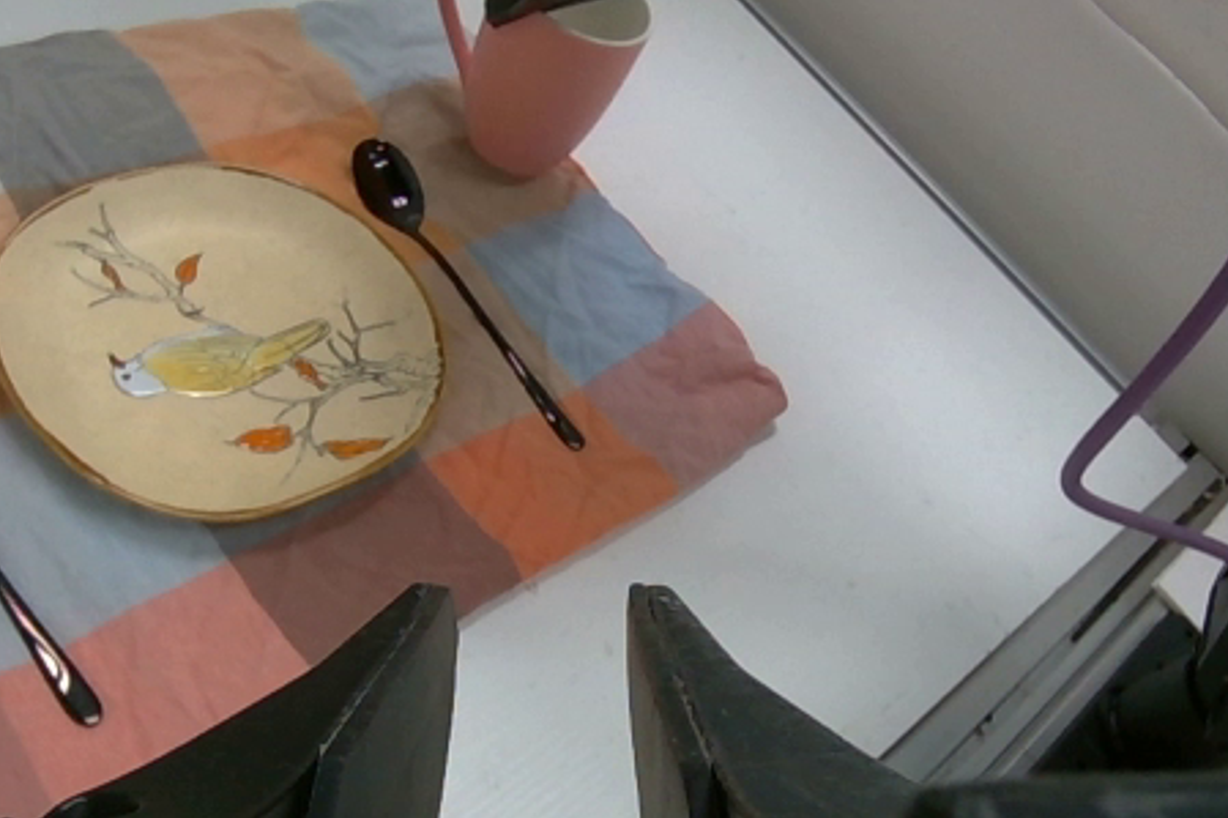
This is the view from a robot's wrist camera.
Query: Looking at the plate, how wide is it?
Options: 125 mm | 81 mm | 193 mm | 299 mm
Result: 193 mm
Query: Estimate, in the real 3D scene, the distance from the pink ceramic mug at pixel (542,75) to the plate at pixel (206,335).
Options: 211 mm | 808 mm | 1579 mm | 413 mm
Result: 211 mm
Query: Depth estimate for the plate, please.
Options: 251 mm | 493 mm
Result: 493 mm
